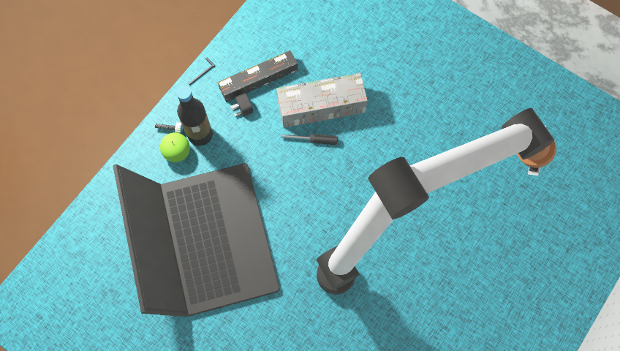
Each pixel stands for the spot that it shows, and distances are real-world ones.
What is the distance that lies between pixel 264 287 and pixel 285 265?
0.227ft

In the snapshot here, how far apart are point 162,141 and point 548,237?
0.905 metres

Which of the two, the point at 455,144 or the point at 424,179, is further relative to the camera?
the point at 455,144

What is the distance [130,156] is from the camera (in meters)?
1.585

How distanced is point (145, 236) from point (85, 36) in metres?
1.358

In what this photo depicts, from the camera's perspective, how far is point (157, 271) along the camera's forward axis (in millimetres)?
1387

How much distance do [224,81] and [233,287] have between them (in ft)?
1.603

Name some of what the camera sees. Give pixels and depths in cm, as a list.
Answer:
- bottle (193,117): 145.2 cm
- screwdriver (316,138): 158.1 cm

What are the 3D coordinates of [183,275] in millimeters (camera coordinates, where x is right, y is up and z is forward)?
(-278, -220, 1485)

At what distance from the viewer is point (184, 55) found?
2464mm

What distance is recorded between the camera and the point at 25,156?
7.663 feet

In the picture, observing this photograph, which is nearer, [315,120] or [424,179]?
[424,179]

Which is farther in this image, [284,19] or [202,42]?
[202,42]

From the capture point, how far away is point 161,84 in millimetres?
2427

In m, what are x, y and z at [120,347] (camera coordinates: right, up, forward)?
(-0.407, -0.369, 1.447)

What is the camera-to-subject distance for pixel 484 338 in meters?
1.459

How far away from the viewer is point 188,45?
247.7cm

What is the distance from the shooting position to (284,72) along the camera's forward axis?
64.38 inches
